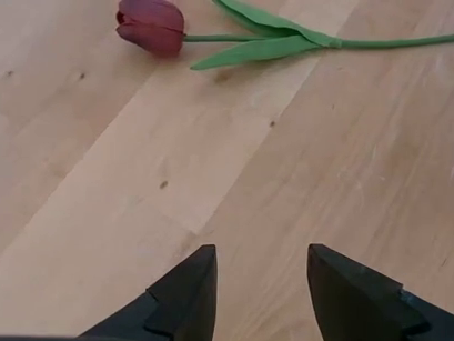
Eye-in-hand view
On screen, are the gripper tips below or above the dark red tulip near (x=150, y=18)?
Below
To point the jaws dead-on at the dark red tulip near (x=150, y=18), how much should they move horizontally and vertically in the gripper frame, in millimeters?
64 left / 91 up
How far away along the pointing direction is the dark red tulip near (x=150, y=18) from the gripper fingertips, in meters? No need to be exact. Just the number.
0.18
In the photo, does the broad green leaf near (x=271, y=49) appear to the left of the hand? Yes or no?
No
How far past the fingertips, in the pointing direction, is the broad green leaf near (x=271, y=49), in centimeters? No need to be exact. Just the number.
19
